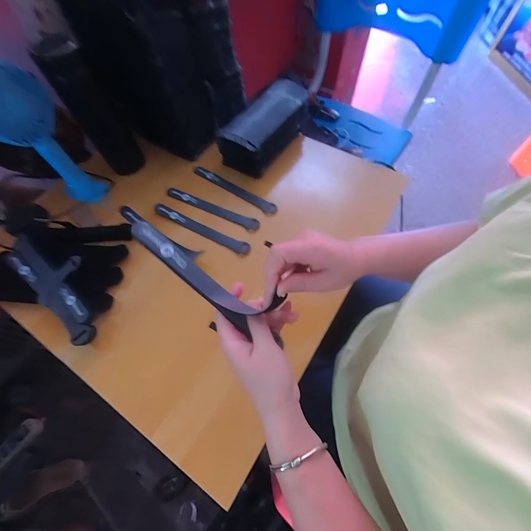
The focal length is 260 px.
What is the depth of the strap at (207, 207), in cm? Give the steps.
Edges: (166, 192), (259, 227)
Physical span ≈ 18.5 cm
Span in pixels = √((259 − 166)² + (227 − 192)²) = 99 px
Distance = focal length × physical span ÷ span in pixels = 260 × 18.5 ÷ 99 = 48.6 cm
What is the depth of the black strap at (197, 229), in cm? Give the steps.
Edges: (155, 208), (249, 251)
Physical span ≈ 18.6 cm
Span in pixels = √((249 − 155)² + (251 − 208)²) = 103 px
Distance = focal length × physical span ÷ span in pixels = 260 × 18.6 ÷ 103 = 47.0 cm
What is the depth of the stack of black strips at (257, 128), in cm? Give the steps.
Edges: (301, 85), (228, 166)
Physical span ≈ 21.9 cm
Span in pixels = √((301 − 228)² + (166 − 85)²) = 109 px
Distance = focal length × physical span ÷ span in pixels = 260 × 21.9 ÷ 109 = 52.2 cm
